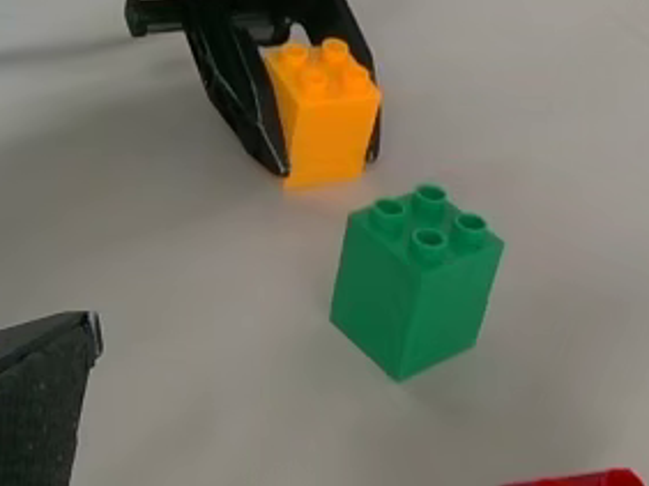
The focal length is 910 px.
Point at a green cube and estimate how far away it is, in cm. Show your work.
Position in the image: (417, 266)
Opposite edges: (387, 371), (439, 187)
Size in pixels = sqrt((439 - 387)**2 + (371 - 187)**2) = 191 px
Real size ~ 5.3 cm
Depth = focal length * real size / size in pixels = 910 * 5.3 / 191 = 25.3 cm
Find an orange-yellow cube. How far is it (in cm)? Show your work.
Position in the image: (325, 90)
Opposite edges: (318, 49), (339, 181)
Size in pixels = sqrt((339 - 318)**2 + (181 - 49)**2) = 134 px
Real size ~ 4.6 cm
Depth = focal length * real size / size in pixels = 910 * 4.6 / 134 = 31.2 cm
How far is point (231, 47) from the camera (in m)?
0.320
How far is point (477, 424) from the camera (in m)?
0.241
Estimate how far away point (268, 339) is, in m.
0.255
